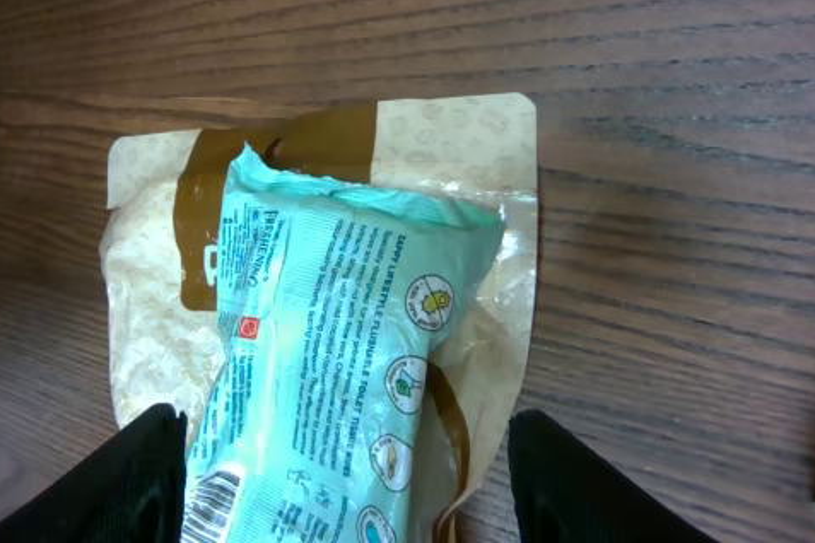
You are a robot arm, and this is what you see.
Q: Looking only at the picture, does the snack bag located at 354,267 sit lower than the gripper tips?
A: No
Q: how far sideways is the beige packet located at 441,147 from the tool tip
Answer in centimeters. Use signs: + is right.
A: 2.2
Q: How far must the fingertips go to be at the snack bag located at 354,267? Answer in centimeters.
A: 4.2
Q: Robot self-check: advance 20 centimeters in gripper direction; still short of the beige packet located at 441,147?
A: No
